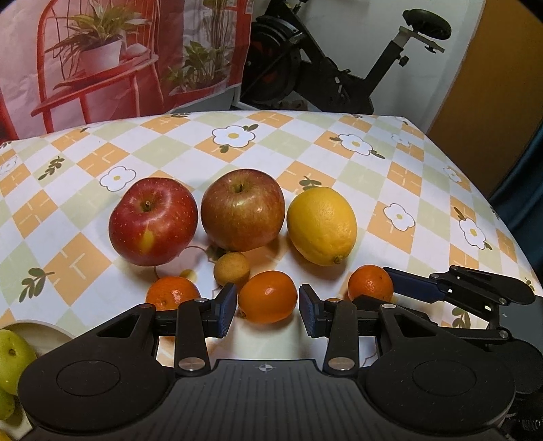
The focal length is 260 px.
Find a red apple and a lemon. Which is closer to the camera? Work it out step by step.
Red apple: pixel (153, 222), depth: about 15.1 cm
Lemon: pixel (321, 221), depth: about 18.0 cm
Compare the depths: 15.1 < 18.0
Closer: red apple
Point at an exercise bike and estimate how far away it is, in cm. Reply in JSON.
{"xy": [276, 69], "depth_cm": 107.5}
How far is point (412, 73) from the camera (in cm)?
93.7
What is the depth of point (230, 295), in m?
0.130
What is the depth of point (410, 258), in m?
0.231
